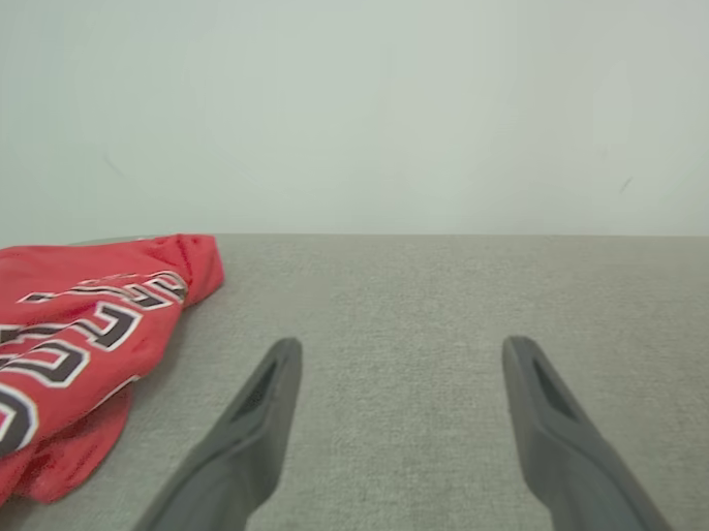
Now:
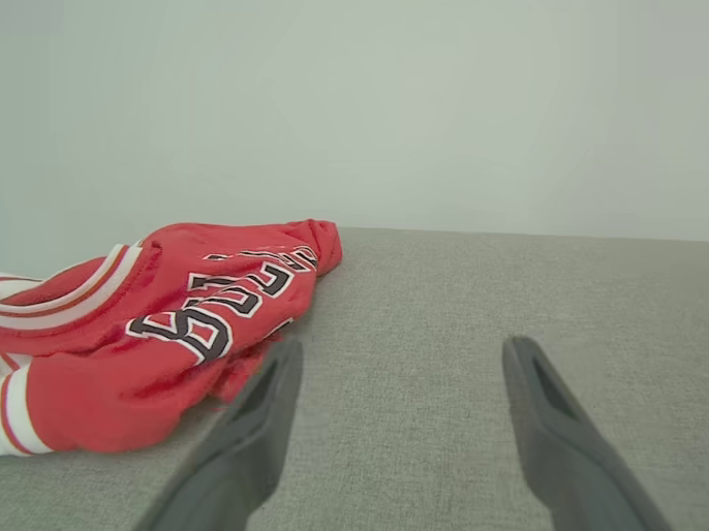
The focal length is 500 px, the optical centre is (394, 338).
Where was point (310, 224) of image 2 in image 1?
[179, 240]
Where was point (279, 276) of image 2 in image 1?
[121, 319]
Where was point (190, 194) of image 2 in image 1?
[64, 199]
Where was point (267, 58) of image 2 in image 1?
[138, 37]
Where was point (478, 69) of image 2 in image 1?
[384, 48]
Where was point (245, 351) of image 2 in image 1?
[65, 431]
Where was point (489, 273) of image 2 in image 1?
[399, 290]
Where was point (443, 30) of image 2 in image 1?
[342, 3]
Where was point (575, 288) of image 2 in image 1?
[497, 306]
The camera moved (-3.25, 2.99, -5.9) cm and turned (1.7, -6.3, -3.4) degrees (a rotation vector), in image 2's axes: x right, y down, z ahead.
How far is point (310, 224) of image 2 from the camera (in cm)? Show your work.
Match in image 1: (179, 240)
Lens distortion: small
Corrected for the turn = (179, 240) rotated by (-1.7, 6.3, 3.4) degrees = (248, 248)
Disparity in x = 248 - 310 = -62 px
Pixels from centre = 248 - 394 = -146 px
Depth = (focal length × move right - pixels from centre × move ahead) / disparity = (500 × (-3.25) - (-146) × (-5.9)) / (-62) = (-1625 - 861.4) / (-62) = -2486.4 / (-62) = 40.1 cm
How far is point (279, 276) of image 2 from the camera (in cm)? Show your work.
Match in image 1: (121, 319)
Lens distortion: small
Corrected for the turn = (121, 319) rotated by (-1.7, 6.3, 3.4) degrees = (190, 321)
Disparity in x = 190 - 279 = -89 px
Pixels from centre = 190 - 394 = -204 px
Depth = (focal length × move right - pixels from centre × move ahead) / disparity = (500 × (-3.25) - (-204) × (-5.9)) / (-89) = (-1625 - 1203.6) / (-89) = -2828.6 / (-89) = 31.8 cm
